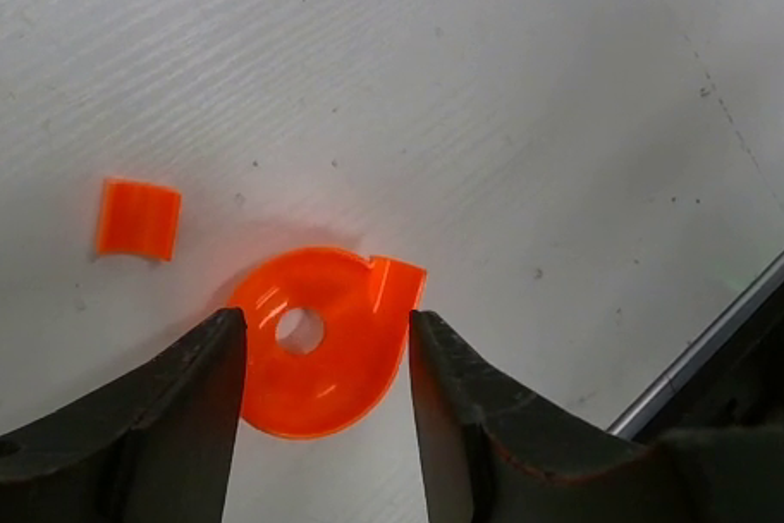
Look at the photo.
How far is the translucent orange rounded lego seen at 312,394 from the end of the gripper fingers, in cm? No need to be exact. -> The gap is 3 centimetres.
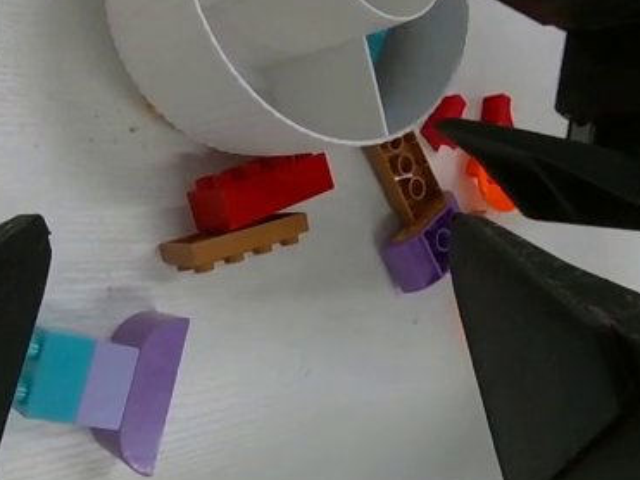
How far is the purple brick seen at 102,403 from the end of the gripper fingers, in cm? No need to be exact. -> The gap is 15 centimetres.
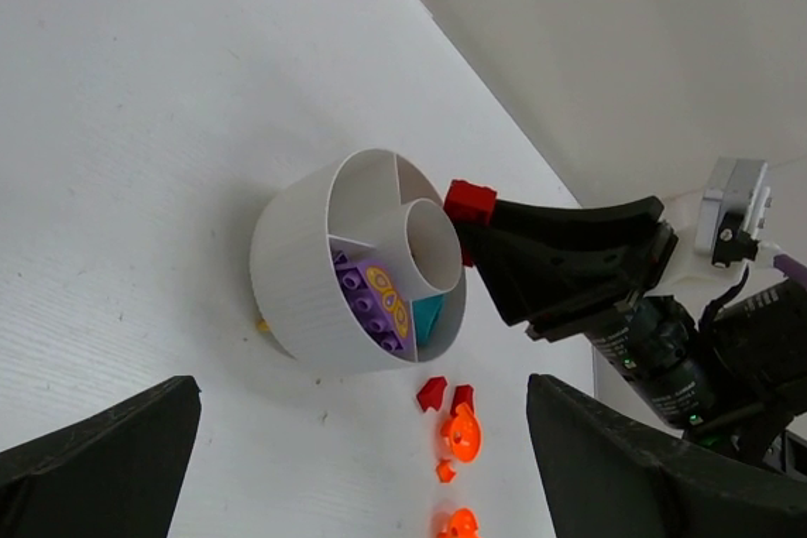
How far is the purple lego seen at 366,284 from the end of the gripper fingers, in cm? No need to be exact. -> The gap is 17 centimetres.
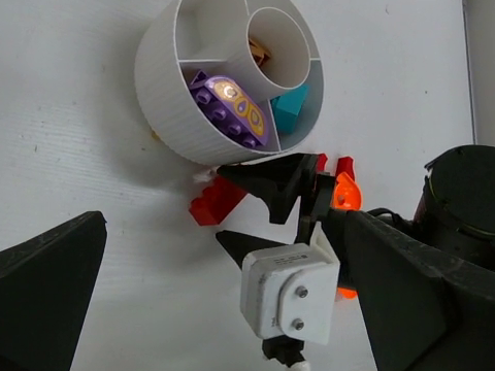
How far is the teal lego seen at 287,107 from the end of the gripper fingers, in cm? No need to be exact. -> The gap is 20 centimetres.
